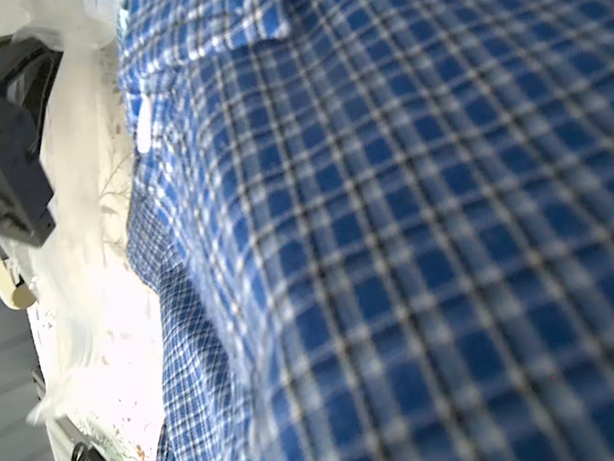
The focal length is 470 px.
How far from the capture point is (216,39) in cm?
7.6

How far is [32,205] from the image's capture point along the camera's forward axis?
203 mm

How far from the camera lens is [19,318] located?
0.69 meters

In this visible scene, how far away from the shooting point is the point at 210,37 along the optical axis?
77 mm
